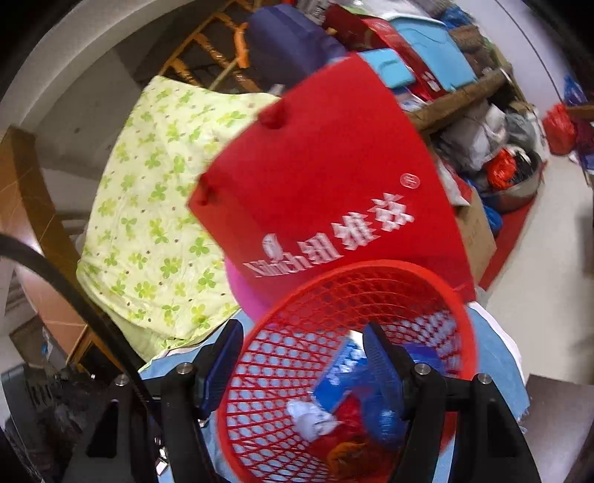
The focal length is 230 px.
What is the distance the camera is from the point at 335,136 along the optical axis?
178 millimetres

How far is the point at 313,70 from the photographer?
0.446 meters

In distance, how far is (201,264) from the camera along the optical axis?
1032mm

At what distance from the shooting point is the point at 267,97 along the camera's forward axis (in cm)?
54.2

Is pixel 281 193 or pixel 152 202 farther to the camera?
pixel 152 202

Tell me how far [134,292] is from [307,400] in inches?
44.52

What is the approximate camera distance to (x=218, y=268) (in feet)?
3.340

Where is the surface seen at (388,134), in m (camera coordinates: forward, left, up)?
(0.168, -0.078, 0.112)

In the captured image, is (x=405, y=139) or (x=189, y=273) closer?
(x=405, y=139)

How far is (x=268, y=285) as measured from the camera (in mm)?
357

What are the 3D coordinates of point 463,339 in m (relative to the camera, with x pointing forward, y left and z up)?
(0.108, -0.101, -0.048)

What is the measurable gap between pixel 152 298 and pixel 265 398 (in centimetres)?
104.0

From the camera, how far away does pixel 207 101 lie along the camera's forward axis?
0.721 meters

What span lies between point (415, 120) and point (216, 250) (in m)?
0.965

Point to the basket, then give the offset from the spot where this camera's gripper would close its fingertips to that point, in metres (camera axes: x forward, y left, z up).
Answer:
(334, 297), offset (0.139, -0.039, -0.006)

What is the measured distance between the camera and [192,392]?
0.211ft

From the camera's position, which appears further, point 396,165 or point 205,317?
point 205,317

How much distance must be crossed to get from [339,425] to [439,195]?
251 mm
